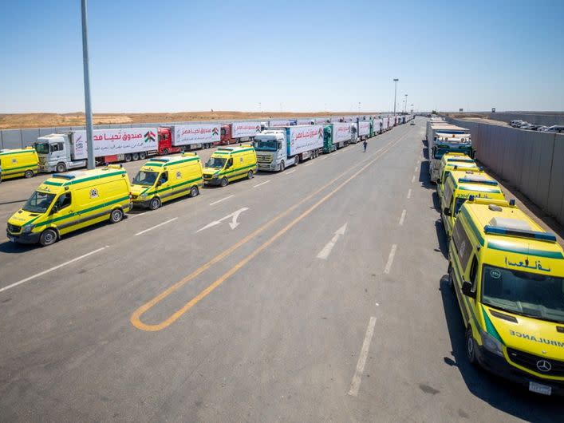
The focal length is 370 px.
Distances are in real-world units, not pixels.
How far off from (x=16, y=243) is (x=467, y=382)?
1533cm

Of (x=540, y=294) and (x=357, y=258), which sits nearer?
(x=540, y=294)

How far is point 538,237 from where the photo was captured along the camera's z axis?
7.64 metres

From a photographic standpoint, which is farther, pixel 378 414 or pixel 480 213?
pixel 480 213

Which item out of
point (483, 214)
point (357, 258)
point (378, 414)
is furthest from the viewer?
point (357, 258)

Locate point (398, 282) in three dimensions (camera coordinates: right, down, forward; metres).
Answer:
(3.37, 2.04, 10.68)

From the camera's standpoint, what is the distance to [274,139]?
29.9 m

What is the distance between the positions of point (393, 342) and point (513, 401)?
89.3 inches

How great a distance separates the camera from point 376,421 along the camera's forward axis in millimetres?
5853

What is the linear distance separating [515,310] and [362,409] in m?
3.42

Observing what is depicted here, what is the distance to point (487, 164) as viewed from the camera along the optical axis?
3278 centimetres

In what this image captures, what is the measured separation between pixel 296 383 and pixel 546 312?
474cm

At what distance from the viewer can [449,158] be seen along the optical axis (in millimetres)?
20374

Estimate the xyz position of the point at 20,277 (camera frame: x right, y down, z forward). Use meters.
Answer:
(-7.84, 1.97, 11.20)

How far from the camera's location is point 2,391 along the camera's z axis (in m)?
6.58

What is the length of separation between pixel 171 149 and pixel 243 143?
55.8 ft

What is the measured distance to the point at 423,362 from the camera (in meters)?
7.23

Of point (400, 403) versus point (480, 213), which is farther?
point (480, 213)

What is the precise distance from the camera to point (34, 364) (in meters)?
7.29

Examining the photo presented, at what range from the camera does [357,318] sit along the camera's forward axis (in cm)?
883

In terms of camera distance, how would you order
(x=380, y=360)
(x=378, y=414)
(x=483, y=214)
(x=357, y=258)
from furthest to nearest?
(x=357, y=258) → (x=483, y=214) → (x=380, y=360) → (x=378, y=414)

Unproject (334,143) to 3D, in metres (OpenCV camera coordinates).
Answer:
(6.57, -8.50, 46.11)

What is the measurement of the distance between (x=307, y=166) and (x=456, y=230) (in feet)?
80.3
